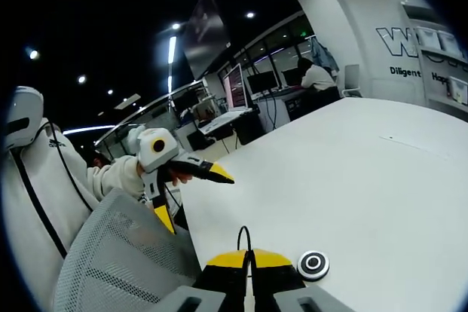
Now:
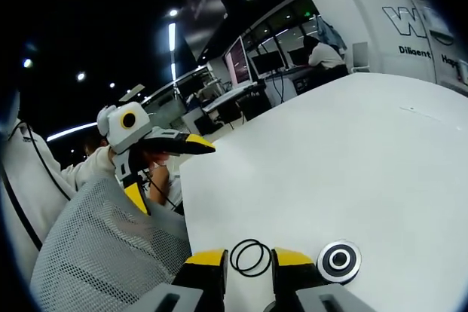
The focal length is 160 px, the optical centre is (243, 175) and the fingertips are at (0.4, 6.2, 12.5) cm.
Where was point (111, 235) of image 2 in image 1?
[132, 245]
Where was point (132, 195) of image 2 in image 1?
[161, 215]
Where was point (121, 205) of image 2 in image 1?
[139, 218]
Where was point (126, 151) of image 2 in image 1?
[154, 171]
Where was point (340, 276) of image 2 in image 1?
[314, 274]
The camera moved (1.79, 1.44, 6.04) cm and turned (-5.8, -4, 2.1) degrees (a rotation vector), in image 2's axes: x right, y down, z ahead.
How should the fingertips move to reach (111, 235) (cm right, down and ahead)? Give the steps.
Same point in image 1: (132, 245)
Lens distortion: too large to triangulate
Estimated depth: about 14.6 cm
Right of the camera: about -17.3 cm
Down from the camera: about 7.9 cm
Offset = (right, down, depth) - fingertips = (-17.3, 7.9, 14.6) - (0.4, 6.2, 12.5) = (-17.7, 1.7, 2.1) cm
Is that point where the fingertips would close? no
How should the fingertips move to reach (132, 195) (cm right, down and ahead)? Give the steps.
Same point in image 1: (161, 215)
Lens distortion: too large to triangulate
Estimated depth: about 16.0 cm
Right of the camera: about -13.5 cm
Down from the camera: about 2.5 cm
Offset = (right, down, depth) - fingertips = (-13.5, 2.5, 16.0) - (0.4, 6.2, 12.5) = (-13.9, -3.7, 3.5) cm
Is that point where the fingertips would close? no
